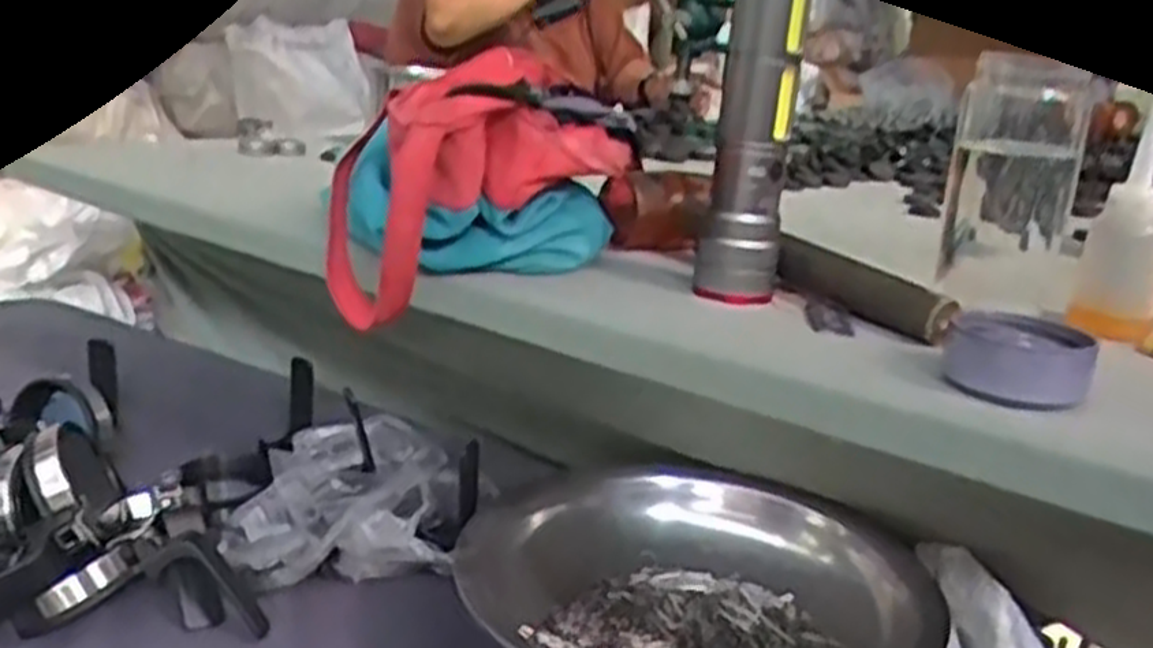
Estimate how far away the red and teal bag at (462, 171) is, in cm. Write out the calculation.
Edges: (327, 232), (635, 140)
True size: about 20.2 cm
Size in pixels = sqrt((635 - 327)^2 + (232 - 140)^2) = 321 px
Focal length: about 1050 px
Depth = focal length * true size / size in pixels = 1050 * 20.2 / 321 = 66.1 cm
